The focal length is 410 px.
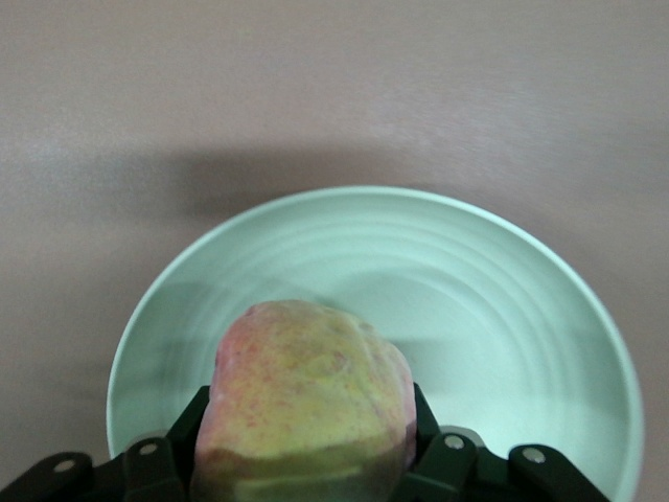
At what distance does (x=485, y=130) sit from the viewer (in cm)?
16.7

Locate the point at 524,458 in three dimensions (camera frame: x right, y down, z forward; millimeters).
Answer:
(47, 52, 101)

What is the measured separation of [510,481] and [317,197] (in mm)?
113

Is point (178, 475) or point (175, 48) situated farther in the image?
point (175, 48)

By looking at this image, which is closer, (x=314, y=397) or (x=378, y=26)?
(x=314, y=397)

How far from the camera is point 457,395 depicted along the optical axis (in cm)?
18.9

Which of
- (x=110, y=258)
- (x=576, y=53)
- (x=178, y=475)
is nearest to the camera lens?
(x=178, y=475)

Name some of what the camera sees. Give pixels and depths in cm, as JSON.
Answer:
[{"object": "peach", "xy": [302, 404], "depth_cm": 10.3}, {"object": "plate", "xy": [501, 313], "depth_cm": 17.7}]

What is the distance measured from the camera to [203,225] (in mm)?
183

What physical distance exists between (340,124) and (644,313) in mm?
158

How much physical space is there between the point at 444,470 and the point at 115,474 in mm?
85

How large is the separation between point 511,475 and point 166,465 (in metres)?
0.09

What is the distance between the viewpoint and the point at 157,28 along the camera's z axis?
0.17m

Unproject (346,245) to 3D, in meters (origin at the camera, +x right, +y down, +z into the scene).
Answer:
(0.004, -0.003, 0.174)

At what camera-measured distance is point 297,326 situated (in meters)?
0.12

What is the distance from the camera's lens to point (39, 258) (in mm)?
191

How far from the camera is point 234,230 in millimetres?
167

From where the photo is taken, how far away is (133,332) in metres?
0.18
